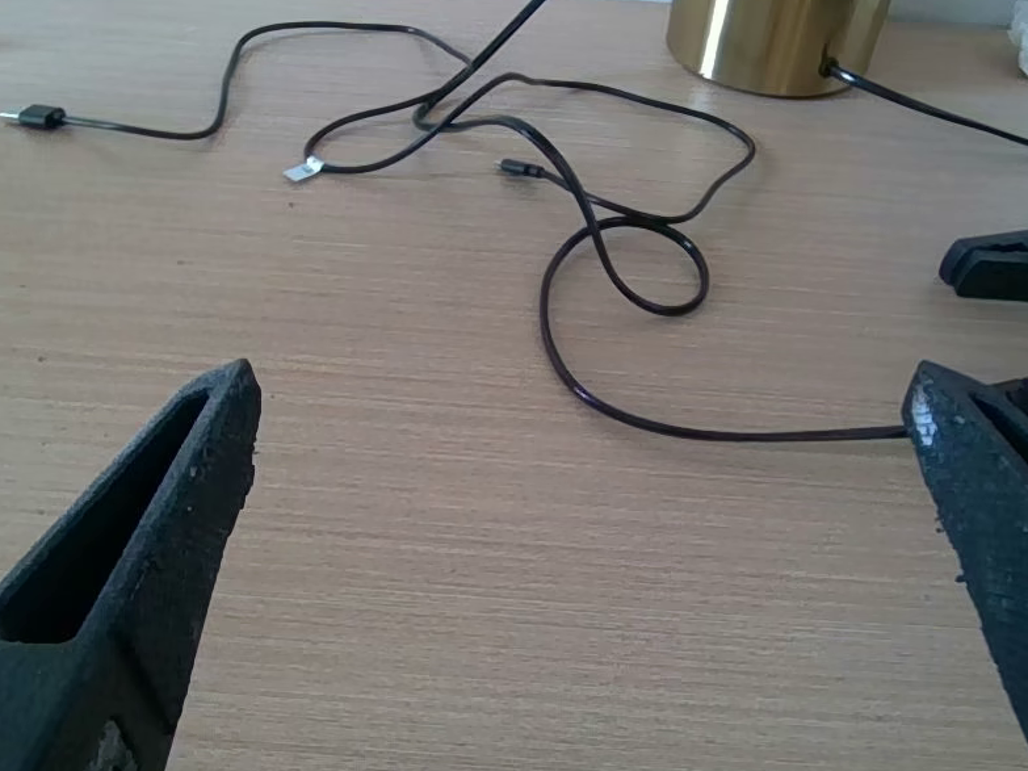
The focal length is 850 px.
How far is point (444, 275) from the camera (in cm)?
36.8
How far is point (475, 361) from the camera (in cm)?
33.7
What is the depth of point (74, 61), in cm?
46.7
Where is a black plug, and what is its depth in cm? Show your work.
Location: (43, 117)
Edge pixels: (3, 112), (66, 120)
Apparent span = sqrt((66 - 3)^2 + (120 - 112)^2) = 64 px
True span: about 3.3 cm
Distance = focal length * true span / apparent span = 850 * 3.3 / 64 = 43.8 cm
